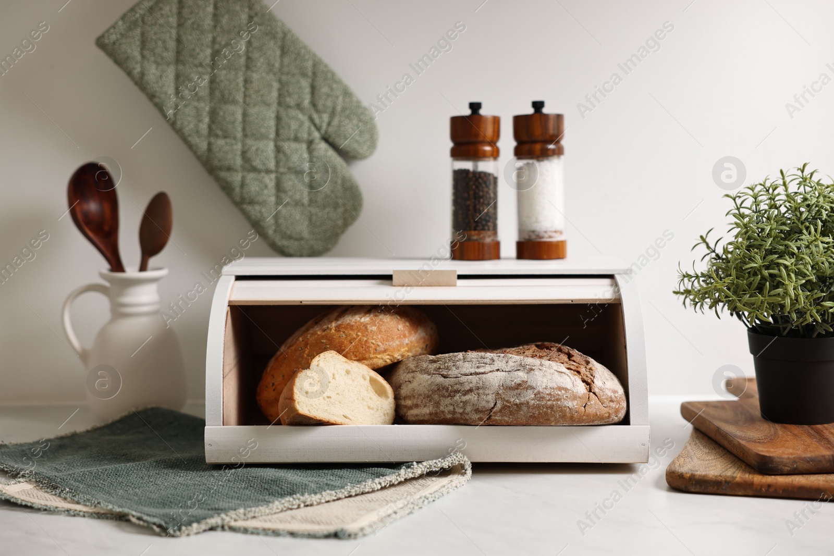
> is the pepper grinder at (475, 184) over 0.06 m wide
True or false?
false
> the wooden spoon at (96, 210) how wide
0.049 m
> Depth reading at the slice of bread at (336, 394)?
0.805 m
